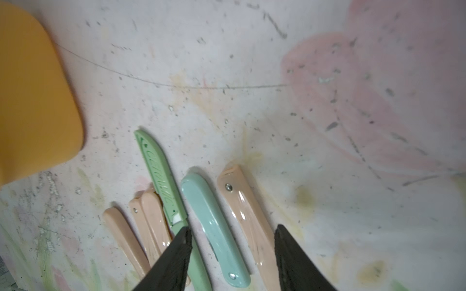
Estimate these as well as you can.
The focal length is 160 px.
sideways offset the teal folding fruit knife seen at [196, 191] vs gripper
0.03 m to the left
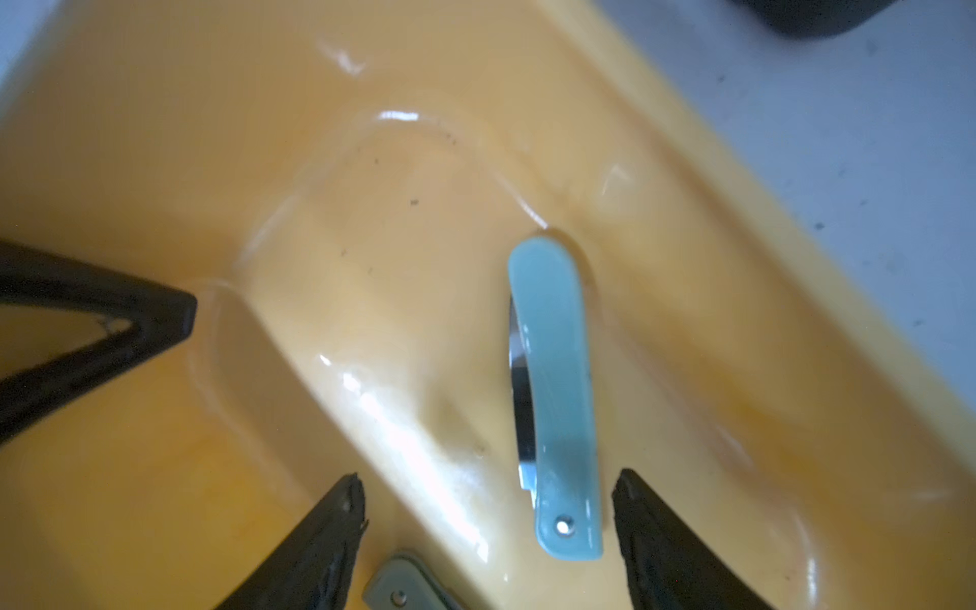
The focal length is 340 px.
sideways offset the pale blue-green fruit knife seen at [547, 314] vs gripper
0.02 m to the right
